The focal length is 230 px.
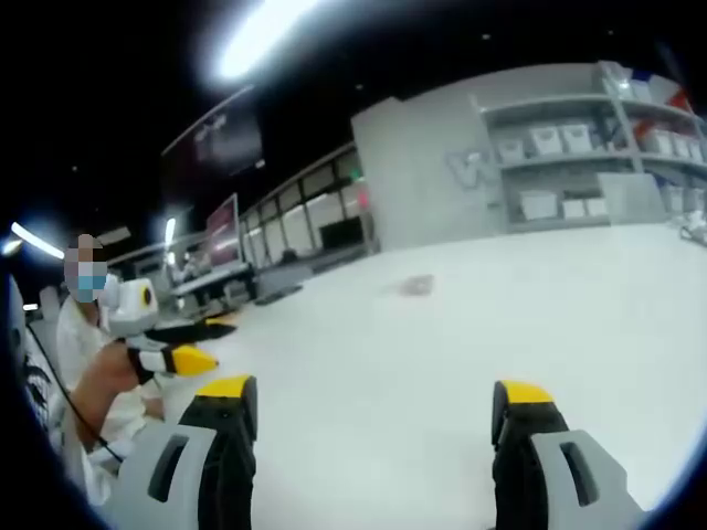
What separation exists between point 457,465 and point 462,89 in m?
3.42

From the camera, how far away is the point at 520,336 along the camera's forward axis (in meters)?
0.21

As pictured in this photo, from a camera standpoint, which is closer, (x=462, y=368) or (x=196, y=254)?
(x=462, y=368)

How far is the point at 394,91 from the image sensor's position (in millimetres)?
2397

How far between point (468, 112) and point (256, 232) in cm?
501.8

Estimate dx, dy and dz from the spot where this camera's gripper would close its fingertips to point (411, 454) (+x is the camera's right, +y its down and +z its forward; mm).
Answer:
(16, 60, -11)

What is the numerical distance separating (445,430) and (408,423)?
0.03m

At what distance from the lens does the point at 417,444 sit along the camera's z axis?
0.406 feet

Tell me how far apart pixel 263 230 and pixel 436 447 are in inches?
222.63

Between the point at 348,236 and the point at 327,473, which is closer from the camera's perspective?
the point at 327,473

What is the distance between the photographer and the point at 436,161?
2626 millimetres

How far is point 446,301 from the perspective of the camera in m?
0.37

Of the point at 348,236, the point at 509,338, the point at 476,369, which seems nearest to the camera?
the point at 476,369

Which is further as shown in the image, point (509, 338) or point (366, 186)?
point (366, 186)

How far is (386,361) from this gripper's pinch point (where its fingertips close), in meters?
0.12

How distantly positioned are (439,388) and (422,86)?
339.2 cm

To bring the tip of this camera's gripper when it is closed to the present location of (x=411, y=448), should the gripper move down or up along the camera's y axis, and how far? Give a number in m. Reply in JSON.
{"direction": "down", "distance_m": 0.059}

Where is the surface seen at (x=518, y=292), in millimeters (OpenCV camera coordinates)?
(240, 28, 322)

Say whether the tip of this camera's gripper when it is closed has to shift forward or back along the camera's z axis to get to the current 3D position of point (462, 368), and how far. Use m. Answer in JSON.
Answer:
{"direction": "forward", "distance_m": 0.066}

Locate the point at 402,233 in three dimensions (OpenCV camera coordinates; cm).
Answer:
(43.5, -53.4, 299.0)

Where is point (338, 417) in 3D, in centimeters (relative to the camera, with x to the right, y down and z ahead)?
(-2.5, 11.8, 16.6)

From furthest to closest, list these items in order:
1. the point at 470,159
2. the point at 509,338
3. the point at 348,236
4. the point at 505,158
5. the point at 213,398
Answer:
the point at 348,236
the point at 470,159
the point at 505,158
the point at 509,338
the point at 213,398

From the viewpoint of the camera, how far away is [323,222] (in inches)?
169.86

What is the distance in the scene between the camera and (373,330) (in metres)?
0.33

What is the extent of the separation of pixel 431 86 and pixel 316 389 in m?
3.44

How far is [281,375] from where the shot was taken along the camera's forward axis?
0.25m

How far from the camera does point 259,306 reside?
0.66 meters
